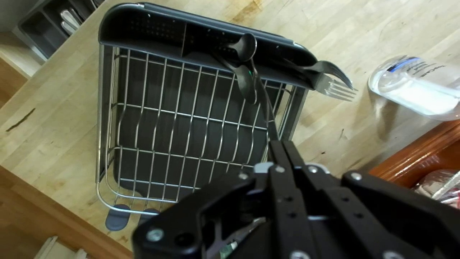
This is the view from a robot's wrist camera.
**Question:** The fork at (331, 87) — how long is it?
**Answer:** 5.7 cm

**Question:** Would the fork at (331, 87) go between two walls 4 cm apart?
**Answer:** Yes

